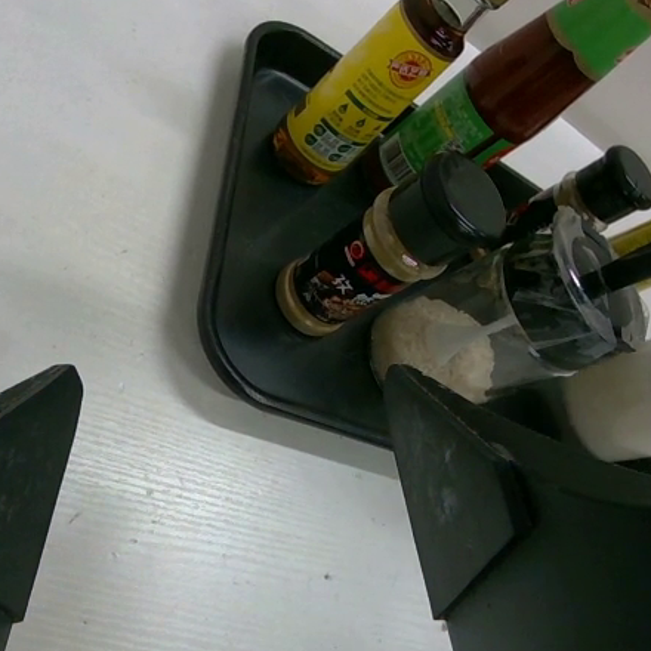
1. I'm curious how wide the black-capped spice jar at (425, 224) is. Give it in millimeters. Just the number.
34
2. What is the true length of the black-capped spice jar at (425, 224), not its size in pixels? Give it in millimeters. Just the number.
107
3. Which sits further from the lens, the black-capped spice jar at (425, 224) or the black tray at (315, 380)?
black tray
